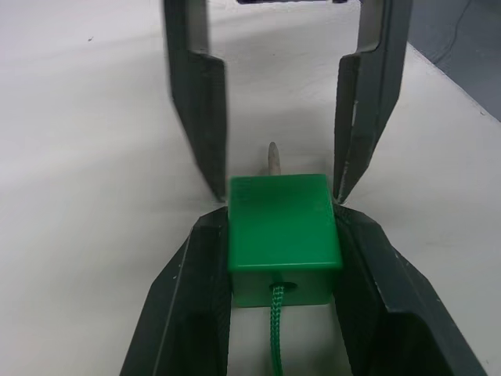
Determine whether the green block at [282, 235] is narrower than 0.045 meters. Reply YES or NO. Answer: YES
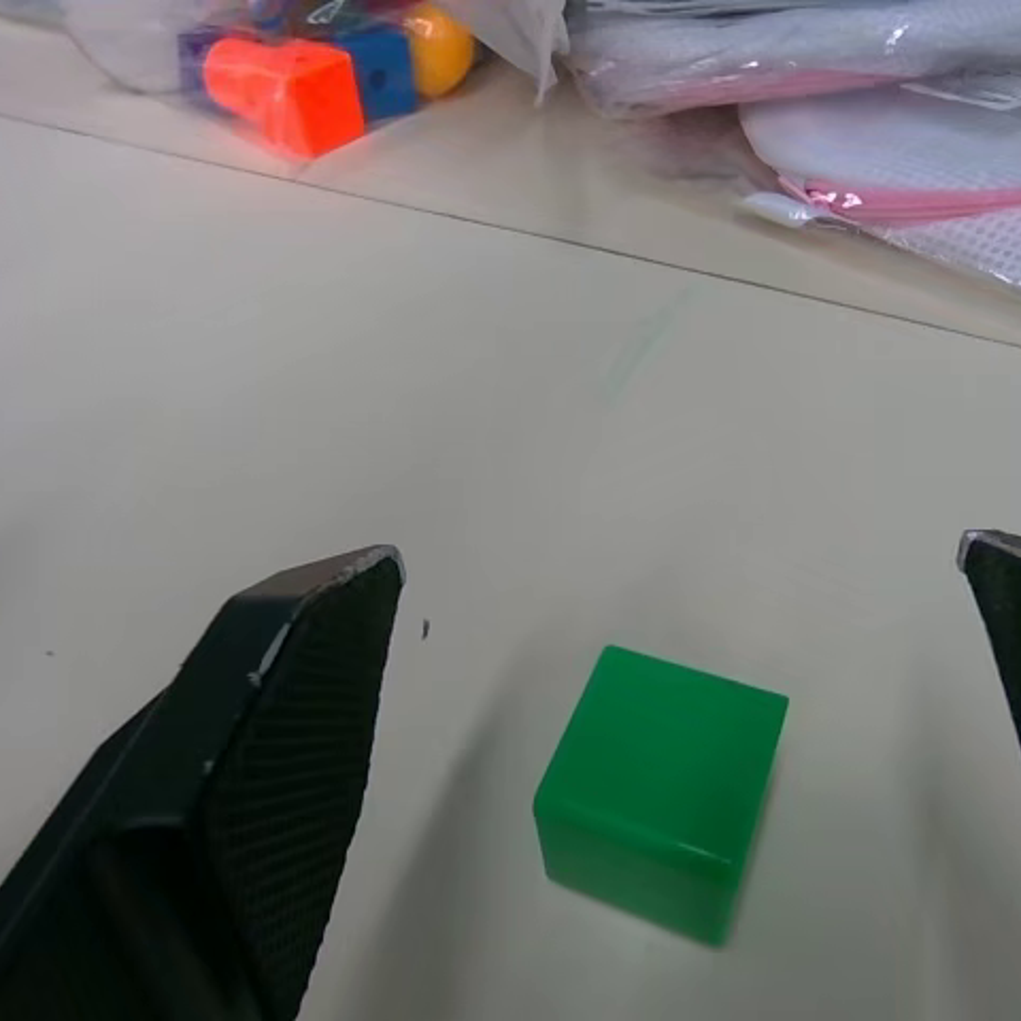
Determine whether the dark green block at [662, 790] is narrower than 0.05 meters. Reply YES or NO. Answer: YES
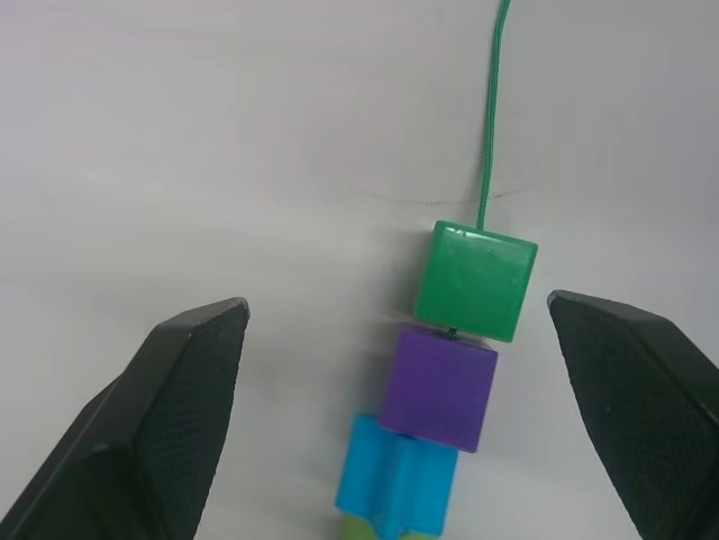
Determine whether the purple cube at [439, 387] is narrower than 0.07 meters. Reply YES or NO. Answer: YES
